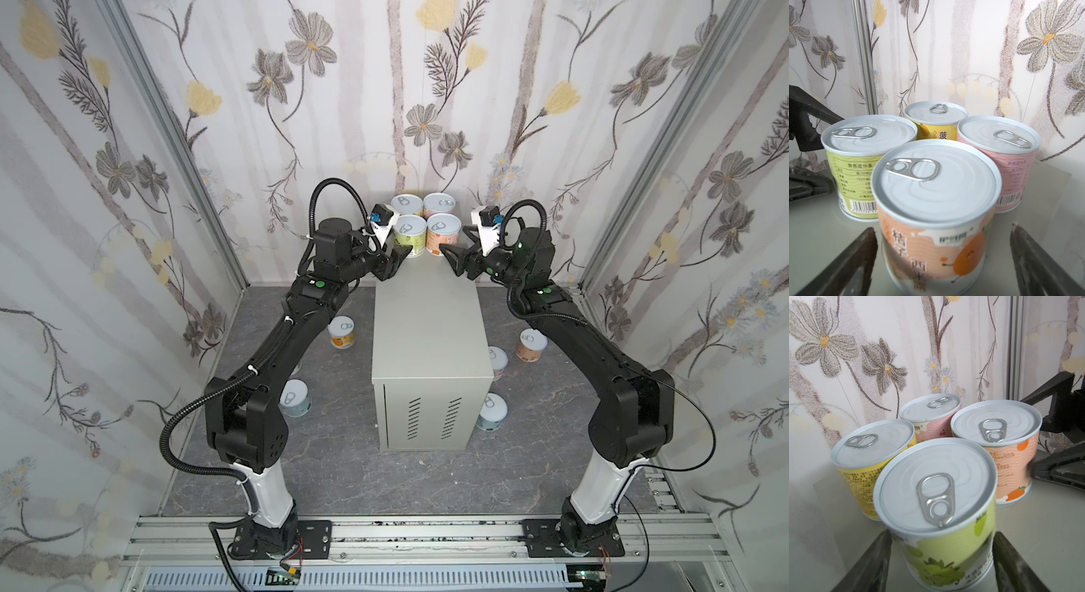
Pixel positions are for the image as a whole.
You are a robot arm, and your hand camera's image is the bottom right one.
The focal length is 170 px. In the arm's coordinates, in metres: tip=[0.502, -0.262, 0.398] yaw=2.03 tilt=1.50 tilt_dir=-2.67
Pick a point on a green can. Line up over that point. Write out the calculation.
Green can: pixel (937, 485)
Where the gripper would land: (940, 537)
Error right in the image: about 0.003 m
Error up in the image: about 0.013 m
Image right, in the arm's axes = (cos(yaw), sin(yaw)) = (cos(2.03), sin(2.03)) = (-0.443, 0.896)
Image up, in the arm's axes = (-sin(yaw), cos(yaw)) = (-0.896, -0.443)
Move = error right * image right + error up * image up = 0.003 * (-0.443, 0.896) + 0.013 * (-0.896, -0.443) = (-0.013, -0.003) m
Target = tip + move = (0.502, -0.262) + (-0.013, -0.003) = (0.489, -0.265) m
Length of the move = sqrt((-0.013)^2 + (-0.003)^2) = 0.013 m
Lined up before the move (within 0.02 m)? 0.013 < 0.02, so yes
